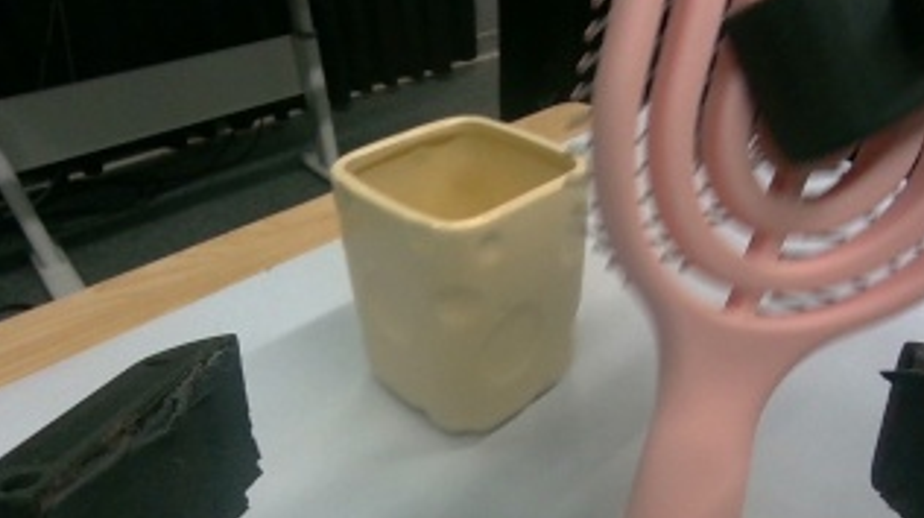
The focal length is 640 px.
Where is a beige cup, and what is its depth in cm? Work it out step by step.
Position in the image: (457, 194)
Edge pixels: (449, 122), (504, 418)
Size in the image = sqrt((504 - 449)^2 + (418 - 122)^2) = 301 px
Actual size: about 13.5 cm
Distance from the camera = focal length * actual size / size in the image = 640 * 13.5 / 301 = 28.7 cm
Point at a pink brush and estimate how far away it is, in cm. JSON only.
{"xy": [846, 267], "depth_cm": 11.2}
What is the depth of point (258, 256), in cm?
44.6
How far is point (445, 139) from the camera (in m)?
0.287
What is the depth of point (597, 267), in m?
0.390
